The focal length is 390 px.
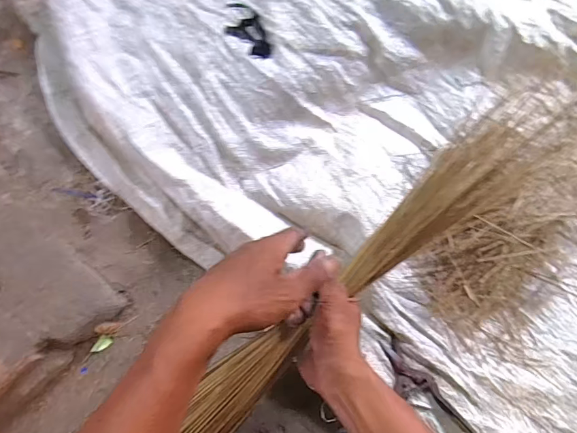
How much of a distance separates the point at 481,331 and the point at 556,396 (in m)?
0.117

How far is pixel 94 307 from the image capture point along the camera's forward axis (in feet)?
1.765

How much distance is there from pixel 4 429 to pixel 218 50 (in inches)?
23.71

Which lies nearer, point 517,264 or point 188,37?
point 517,264

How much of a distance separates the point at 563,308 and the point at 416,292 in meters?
0.196

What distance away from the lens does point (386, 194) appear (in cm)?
55.3

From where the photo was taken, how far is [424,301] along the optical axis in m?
0.523

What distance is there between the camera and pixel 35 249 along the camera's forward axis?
545mm

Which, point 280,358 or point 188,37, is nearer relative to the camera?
point 280,358

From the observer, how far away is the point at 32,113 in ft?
1.954

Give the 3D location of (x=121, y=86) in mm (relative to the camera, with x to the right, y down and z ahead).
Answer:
(-235, -182, 572)

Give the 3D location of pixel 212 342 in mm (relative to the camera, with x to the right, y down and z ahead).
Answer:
(-55, 93, 284)

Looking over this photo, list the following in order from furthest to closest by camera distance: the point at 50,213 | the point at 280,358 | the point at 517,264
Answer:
the point at 50,213
the point at 517,264
the point at 280,358

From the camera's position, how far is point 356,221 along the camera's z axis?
0.526m

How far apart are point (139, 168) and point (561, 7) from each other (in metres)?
0.650

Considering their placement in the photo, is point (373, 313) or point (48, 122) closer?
point (373, 313)

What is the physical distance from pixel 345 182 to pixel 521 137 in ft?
0.888

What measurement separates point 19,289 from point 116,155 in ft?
0.729

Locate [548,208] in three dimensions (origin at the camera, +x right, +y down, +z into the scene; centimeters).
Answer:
(35.0, -1.0, 51.7)

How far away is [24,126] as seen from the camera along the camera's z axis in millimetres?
594

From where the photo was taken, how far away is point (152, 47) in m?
0.592

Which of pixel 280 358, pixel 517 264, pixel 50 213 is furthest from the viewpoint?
pixel 50 213

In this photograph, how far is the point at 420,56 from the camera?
1.932 feet
